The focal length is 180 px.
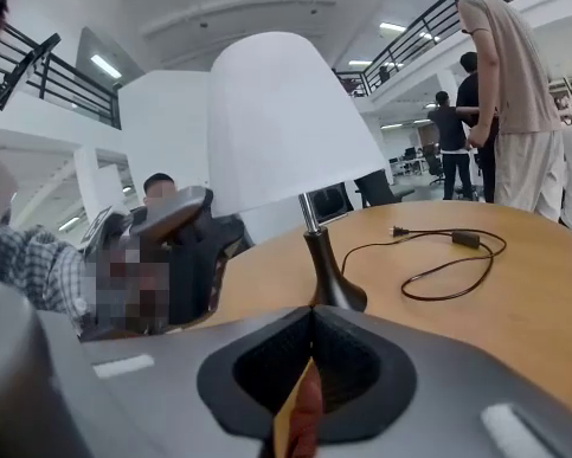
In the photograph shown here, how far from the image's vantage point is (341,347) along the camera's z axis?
73 millimetres

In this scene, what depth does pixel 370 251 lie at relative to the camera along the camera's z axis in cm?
39.2

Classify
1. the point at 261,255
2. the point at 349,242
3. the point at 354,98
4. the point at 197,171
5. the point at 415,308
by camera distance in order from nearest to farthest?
the point at 415,308
the point at 349,242
the point at 261,255
the point at 197,171
the point at 354,98

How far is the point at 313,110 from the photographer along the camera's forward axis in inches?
4.82

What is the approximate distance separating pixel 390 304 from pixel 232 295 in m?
0.35

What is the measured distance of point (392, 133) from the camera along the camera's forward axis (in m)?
4.15

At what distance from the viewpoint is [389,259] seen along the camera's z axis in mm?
328

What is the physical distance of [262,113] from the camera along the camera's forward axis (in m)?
0.12

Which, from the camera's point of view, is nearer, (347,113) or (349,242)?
(347,113)

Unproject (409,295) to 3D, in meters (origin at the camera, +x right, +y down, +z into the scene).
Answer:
(0.174, 0.099, 0.214)

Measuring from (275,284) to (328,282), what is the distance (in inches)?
7.61

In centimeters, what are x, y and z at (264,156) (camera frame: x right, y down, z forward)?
(-1.6, -5.2, 12.4)

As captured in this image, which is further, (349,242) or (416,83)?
(416,83)

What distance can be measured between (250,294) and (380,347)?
1.267 ft

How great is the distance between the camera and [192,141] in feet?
7.36

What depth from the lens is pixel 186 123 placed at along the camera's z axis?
7.234 feet

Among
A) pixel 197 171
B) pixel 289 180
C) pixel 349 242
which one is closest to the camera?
pixel 289 180

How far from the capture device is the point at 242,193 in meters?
0.13

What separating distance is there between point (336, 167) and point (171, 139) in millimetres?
2875

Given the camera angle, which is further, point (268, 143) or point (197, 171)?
point (197, 171)

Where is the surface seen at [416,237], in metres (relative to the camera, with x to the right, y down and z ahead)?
(0.307, 0.023, 0.357)

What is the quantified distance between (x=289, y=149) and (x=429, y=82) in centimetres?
455.3

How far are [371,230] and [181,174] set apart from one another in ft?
8.18
